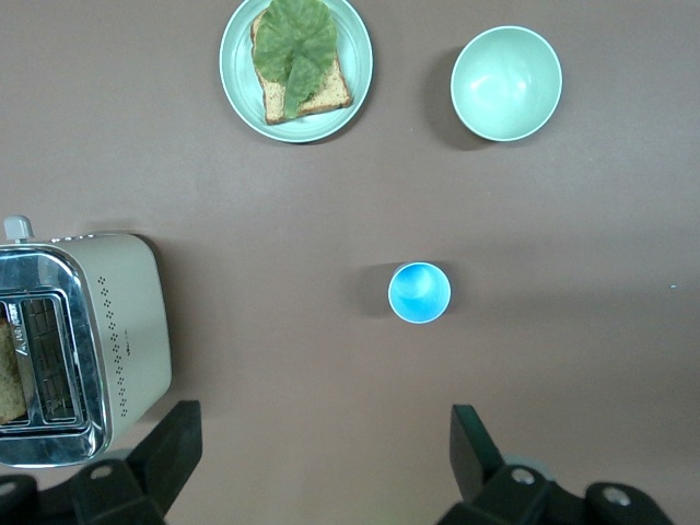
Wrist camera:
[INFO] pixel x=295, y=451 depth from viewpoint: 66 centimeters.
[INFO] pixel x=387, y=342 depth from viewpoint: 63 centimeters.
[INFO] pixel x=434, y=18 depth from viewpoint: 56 centimeters.
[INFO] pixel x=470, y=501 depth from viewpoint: 9 centimeters.
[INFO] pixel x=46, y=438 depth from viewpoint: 47 centimeters.
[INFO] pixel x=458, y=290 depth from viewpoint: 61 centimeters.
